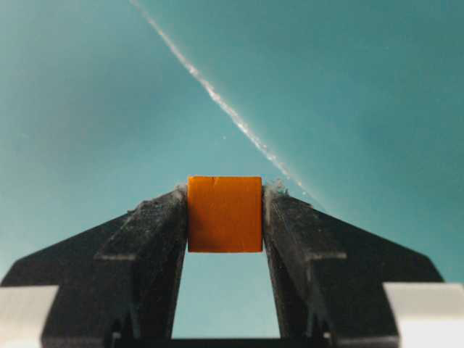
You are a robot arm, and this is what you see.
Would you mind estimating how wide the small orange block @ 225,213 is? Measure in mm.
22mm.
